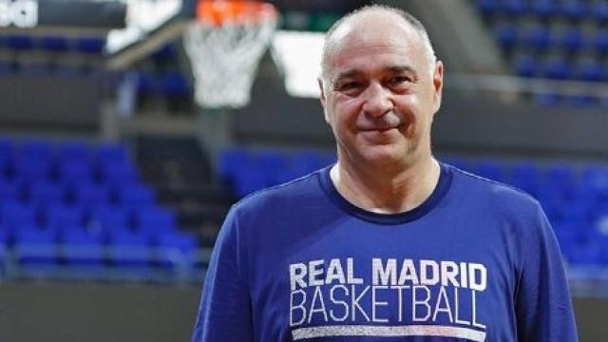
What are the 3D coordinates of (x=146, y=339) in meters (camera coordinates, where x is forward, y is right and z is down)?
(5.67, -0.73, 0.79)

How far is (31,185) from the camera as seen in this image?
1087 cm

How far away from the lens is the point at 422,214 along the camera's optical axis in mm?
1926

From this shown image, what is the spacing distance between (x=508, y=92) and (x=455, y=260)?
12568mm

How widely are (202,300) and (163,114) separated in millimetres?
11590

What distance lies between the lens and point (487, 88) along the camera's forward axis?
1397cm

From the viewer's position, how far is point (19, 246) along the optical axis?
30.1ft

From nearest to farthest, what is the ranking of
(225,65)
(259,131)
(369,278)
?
(369,278), (225,65), (259,131)

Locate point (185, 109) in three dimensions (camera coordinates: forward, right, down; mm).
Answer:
(13719, -1333, -691)

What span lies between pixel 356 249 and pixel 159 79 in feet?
38.2

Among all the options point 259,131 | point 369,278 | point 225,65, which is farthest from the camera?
point 259,131

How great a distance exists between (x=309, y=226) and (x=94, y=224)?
8.56 metres

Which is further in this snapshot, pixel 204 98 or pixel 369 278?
pixel 204 98

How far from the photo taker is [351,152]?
1.89 meters

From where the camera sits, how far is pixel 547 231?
76.0 inches

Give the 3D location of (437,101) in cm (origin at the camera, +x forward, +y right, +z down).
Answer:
(193, 21, -11)

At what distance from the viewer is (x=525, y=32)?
15.3 metres

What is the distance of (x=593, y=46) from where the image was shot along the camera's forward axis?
1549 centimetres

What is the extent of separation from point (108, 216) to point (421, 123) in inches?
343

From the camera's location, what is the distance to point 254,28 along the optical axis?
36.4 ft

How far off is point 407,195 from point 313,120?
1164 centimetres

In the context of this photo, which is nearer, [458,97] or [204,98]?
[204,98]
